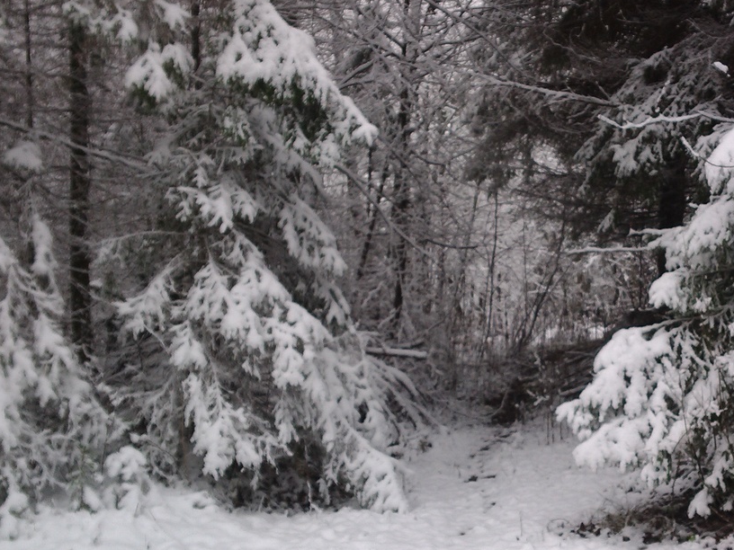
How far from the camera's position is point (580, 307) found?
17.4 metres

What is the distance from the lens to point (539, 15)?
11.5 metres

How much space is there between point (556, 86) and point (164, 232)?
5387mm

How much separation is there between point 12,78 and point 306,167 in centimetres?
293

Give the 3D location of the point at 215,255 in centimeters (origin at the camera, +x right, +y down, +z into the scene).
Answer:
(-151, -19, 937)

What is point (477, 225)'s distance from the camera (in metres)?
19.9

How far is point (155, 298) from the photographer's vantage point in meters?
9.09

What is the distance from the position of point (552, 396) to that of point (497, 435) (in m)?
1.16

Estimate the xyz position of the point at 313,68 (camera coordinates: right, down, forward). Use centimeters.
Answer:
(-47, -187, 832)

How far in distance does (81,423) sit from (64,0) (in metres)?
3.83

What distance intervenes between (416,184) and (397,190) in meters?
0.32

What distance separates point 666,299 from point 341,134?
11.3 feet

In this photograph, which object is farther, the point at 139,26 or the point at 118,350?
the point at 118,350

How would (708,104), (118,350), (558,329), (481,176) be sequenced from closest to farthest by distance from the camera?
(708,104) → (118,350) → (481,176) → (558,329)

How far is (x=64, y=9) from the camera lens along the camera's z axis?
310 inches

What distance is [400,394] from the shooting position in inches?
457

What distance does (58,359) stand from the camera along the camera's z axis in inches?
332

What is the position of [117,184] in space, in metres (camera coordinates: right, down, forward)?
(-2.71, -0.99, 10.24)

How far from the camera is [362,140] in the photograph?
8.66m

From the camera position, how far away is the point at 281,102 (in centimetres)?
845

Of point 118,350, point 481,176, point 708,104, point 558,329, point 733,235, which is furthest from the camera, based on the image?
point 558,329

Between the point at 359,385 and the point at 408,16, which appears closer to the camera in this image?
the point at 359,385

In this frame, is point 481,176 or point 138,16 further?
point 481,176
